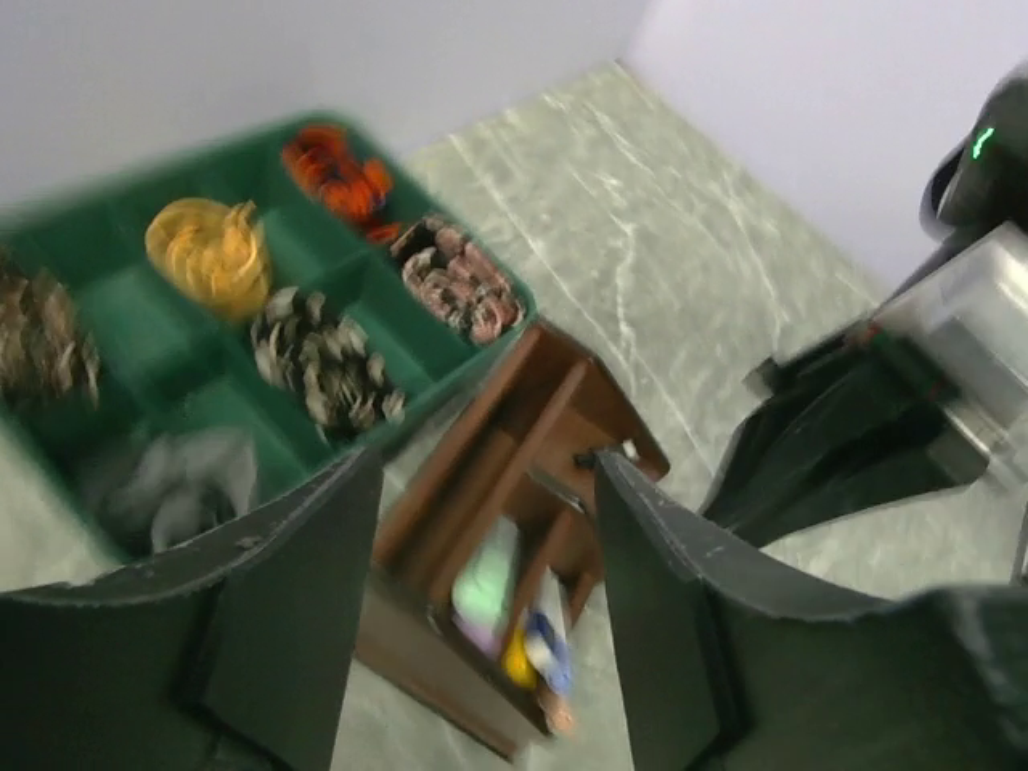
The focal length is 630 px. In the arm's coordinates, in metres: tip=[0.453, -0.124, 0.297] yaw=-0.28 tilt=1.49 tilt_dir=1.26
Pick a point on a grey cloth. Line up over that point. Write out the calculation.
Grey cloth: pixel (158, 493)
Spot straight below the gripper: (346, 672)
Error right in the picture: about -0.112 m
Error up in the picture: about 0.061 m
Picture right, in the arm's axes = (cos(yaw), sin(yaw)) = (cos(-0.28), sin(-0.28)) = (0.961, -0.276)
Picture up, in the arm's axes = (-sin(yaw), cos(yaw)) = (0.276, 0.961)
Move = error right * picture right + error up * picture up = -0.112 * (0.961, -0.276) + 0.061 * (0.276, 0.961) = (-0.091, 0.090) m
Goal = tip + move = (0.453, -0.124) + (-0.091, 0.090) = (0.362, -0.034) m
Distance to move = sqrt((-0.091)^2 + 0.090^2) = 0.128 m
Lined up already (within 0.02 m)? 0.128 >= 0.02, so no
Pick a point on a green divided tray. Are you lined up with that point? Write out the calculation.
Green divided tray: pixel (180, 373)
Spot straight below the gripper: (346, 672)
Error right in the picture: about -0.131 m
Error up in the picture: about 0.153 m
Picture right, in the arm's axes = (cos(yaw), sin(yaw)) = (cos(-0.28), sin(-0.28)) = (0.961, -0.276)
Picture up, in the arm's axes = (-sin(yaw), cos(yaw)) = (0.276, 0.961)
Move = error right * picture right + error up * picture up = -0.131 * (0.961, -0.276) + 0.153 * (0.276, 0.961) = (-0.084, 0.183) m
Goal = tip + move = (0.453, -0.124) + (-0.084, 0.183) = (0.369, 0.059) m
Distance to move = sqrt((-0.084)^2 + 0.183^2) = 0.201 m
Lined up (within 0.02 m)? 0.201 >= 0.02, so no
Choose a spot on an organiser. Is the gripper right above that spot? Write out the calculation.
Organiser: pixel (551, 405)
Spot straight below the gripper: (346, 672)
Error right in the picture: about 0.079 m
Error up in the picture: about 0.124 m
Picture right, in the arm's axes = (cos(yaw), sin(yaw)) = (cos(-0.28), sin(-0.28)) = (0.961, -0.276)
Picture up, in the arm's axes = (-sin(yaw), cos(yaw)) = (0.276, 0.961)
Move = error right * picture right + error up * picture up = 0.079 * (0.961, -0.276) + 0.124 * (0.276, 0.961) = (0.110, 0.097) m
Goal = tip + move = (0.453, -0.124) + (0.110, 0.097) = (0.563, -0.027) m
Distance to move = sqrt(0.110^2 + 0.097^2) = 0.147 m
Lined up (within 0.02 m)? 0.147 >= 0.02, so no
